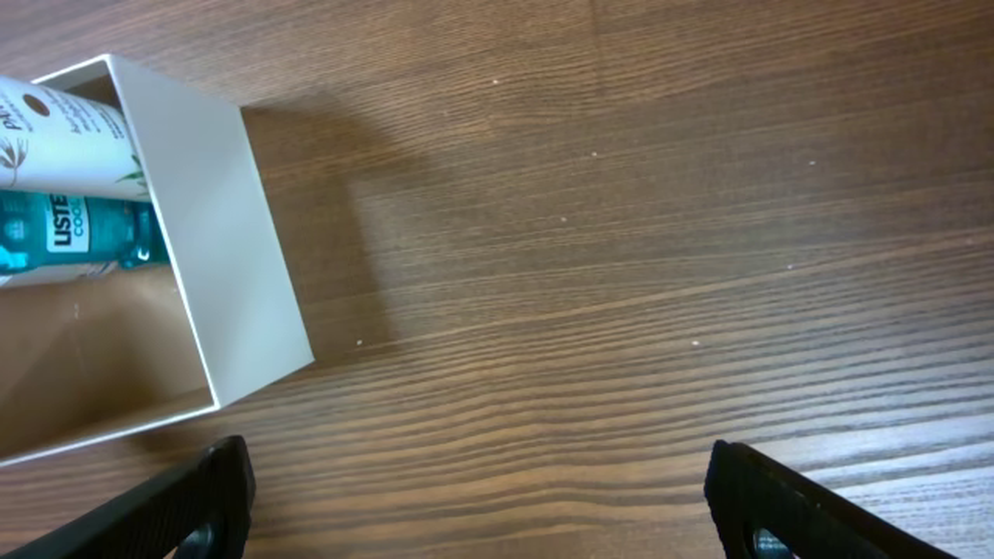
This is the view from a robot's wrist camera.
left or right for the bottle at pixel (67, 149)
left
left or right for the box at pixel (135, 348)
left
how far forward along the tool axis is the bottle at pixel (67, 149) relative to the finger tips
around 159 mm
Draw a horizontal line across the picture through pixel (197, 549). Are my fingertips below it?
no
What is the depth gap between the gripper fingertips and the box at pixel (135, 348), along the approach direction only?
around 239 mm
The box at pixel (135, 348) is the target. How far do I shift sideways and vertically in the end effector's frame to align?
264 mm left; 129 mm down
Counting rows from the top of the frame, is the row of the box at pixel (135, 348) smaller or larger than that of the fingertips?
smaller
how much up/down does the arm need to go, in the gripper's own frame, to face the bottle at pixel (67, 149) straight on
30 mm up
